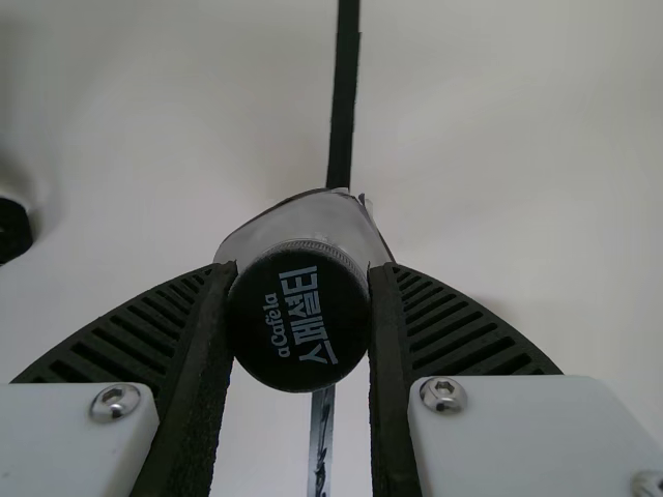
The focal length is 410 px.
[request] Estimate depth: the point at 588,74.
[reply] 324 mm
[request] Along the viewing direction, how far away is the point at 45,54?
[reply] 327 mm
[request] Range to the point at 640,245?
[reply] 323 mm
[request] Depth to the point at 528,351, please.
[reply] 78 mm
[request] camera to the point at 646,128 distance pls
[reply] 323 mm
